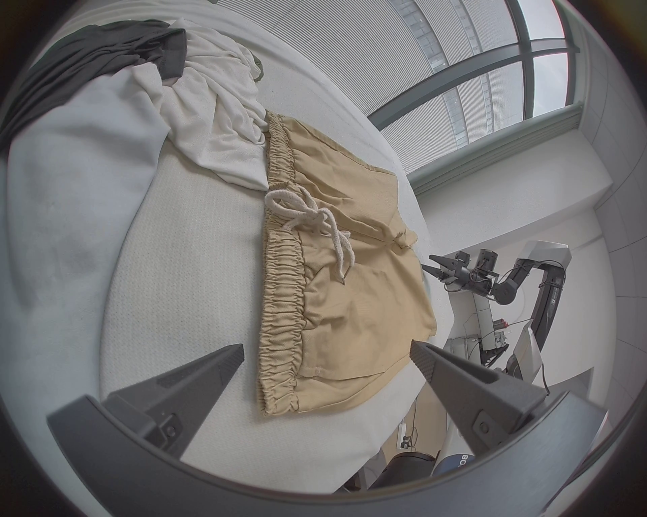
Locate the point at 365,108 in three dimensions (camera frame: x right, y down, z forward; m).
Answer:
(0.327, -1.153, 1.064)

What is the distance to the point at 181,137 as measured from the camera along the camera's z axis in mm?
97

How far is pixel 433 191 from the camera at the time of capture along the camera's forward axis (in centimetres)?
173.7

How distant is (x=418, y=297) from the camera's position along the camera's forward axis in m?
0.365

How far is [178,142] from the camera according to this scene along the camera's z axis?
0.098 m

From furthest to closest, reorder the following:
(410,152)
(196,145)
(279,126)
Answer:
(410,152)
(279,126)
(196,145)

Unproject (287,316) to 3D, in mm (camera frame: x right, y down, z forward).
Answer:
(-24, 41, 119)

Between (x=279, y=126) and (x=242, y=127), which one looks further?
(x=279, y=126)

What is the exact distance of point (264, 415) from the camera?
0.288ft

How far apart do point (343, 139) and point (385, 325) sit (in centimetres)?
41.7

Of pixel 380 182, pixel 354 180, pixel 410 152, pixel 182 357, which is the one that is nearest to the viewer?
pixel 182 357

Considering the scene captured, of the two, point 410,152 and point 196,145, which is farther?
point 410,152

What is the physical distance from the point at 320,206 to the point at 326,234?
0.110 feet

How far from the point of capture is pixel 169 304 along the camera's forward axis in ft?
0.268

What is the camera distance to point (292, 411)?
4.11 inches

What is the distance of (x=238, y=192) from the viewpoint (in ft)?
0.467

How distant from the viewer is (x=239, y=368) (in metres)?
0.097

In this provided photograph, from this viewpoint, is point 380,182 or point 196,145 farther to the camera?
point 380,182

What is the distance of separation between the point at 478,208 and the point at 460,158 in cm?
56.9

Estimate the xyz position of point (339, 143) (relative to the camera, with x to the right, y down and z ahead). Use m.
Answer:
(0.037, -0.259, 0.347)

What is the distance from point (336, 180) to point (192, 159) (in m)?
0.166

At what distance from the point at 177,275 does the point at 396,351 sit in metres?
0.303

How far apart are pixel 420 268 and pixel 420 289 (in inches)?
5.47
